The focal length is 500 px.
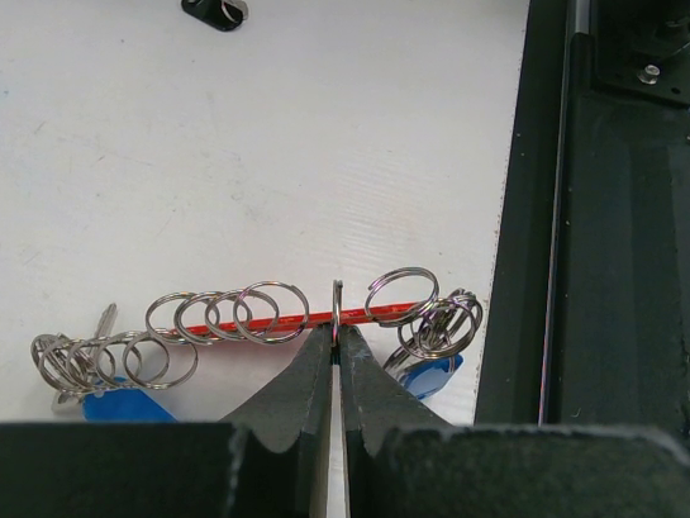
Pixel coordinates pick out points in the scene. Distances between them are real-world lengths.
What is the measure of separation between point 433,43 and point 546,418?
256mm

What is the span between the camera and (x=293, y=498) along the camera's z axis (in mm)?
52

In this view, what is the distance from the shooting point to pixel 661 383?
0.767 feet

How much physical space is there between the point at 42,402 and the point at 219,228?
111 millimetres

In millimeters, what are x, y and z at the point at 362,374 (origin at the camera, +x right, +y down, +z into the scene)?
(4, 24, 103)

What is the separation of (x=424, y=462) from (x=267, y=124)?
283 mm

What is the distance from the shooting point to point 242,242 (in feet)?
0.830

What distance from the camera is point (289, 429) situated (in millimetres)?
73

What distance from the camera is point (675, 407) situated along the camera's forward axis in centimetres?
22.8

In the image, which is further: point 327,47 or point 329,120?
point 327,47

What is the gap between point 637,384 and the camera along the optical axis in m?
0.233

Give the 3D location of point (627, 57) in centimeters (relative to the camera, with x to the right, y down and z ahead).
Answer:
(19.8, -14.1, 35.3)

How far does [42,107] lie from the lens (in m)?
0.286

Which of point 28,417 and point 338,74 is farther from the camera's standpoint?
point 338,74

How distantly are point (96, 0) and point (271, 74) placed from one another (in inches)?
5.29

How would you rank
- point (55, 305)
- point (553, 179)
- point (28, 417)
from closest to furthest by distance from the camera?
1. point (28, 417)
2. point (55, 305)
3. point (553, 179)

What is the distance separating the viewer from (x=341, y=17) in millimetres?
353

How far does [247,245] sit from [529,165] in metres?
0.176

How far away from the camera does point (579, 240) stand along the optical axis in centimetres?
27.4

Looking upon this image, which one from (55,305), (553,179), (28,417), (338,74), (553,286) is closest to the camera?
(28,417)

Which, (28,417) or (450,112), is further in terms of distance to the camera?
(450,112)

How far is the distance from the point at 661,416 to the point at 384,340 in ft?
0.436

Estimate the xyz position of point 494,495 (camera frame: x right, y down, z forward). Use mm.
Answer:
(9, 15, 30)
